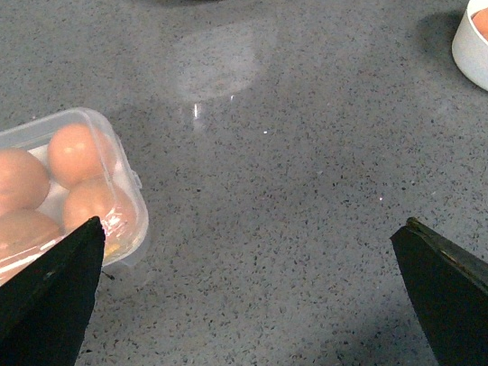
Say how far the tool tip is from the white bowl at <480, 61>.
Answer:
The distance from the fingertips to the white bowl at <480, 61> is 34 cm.
How far ahead along the tool axis is the egg at <11, 178> from the TCP?
Answer:
The approach depth from the fingertips to the egg at <11, 178> is about 10 cm.
Where's the egg at <11, 178> relative to the claw, left or right?
Answer:
Horizontally, the egg at <11, 178> is offset from the gripper to the left.
